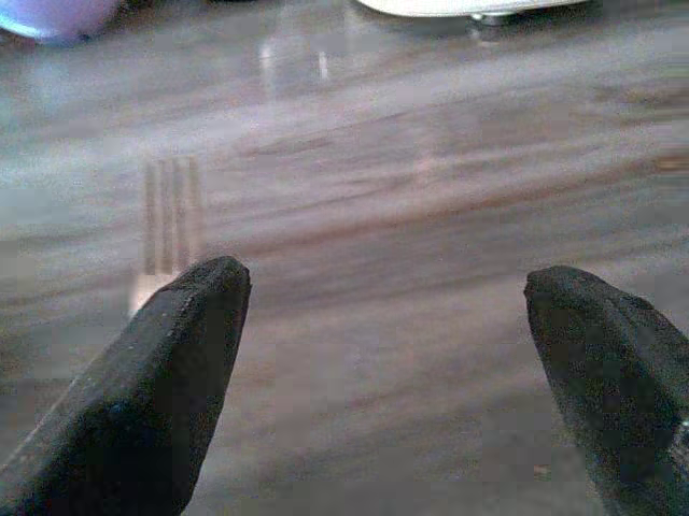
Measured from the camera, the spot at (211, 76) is 30 cm away.
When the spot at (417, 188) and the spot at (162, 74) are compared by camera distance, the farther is the spot at (162, 74).
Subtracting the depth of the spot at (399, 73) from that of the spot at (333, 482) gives -16 cm.
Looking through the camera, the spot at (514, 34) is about 28 cm away.
